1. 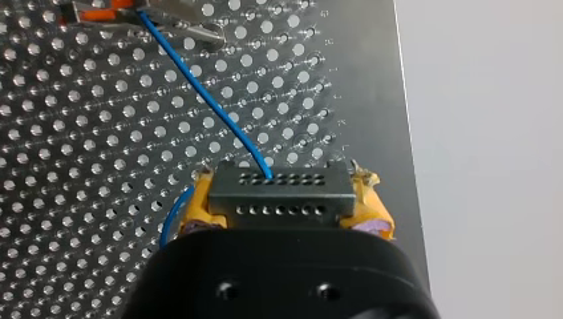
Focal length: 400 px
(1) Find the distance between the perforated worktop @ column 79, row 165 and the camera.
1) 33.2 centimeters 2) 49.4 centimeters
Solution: 1)
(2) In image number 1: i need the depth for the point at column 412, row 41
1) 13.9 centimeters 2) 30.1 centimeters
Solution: 2)
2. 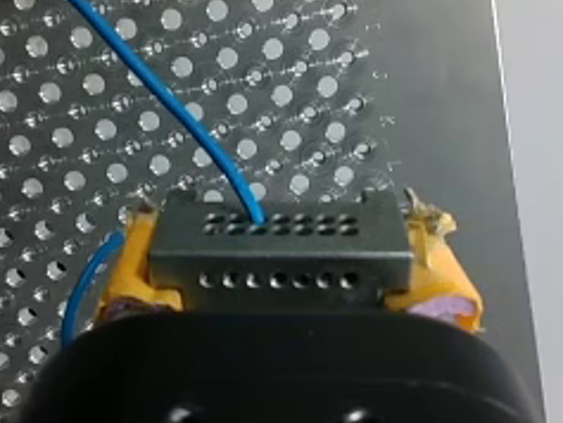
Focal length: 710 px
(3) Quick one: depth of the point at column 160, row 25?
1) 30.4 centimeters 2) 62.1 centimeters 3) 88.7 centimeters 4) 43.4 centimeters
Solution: 1)
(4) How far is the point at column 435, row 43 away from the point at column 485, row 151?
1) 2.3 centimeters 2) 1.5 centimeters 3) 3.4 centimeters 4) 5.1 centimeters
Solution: 4)
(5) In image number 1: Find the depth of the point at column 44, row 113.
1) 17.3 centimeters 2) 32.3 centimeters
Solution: 2)
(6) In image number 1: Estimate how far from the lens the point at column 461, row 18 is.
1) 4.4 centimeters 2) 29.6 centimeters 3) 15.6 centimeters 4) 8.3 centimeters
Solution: 2)
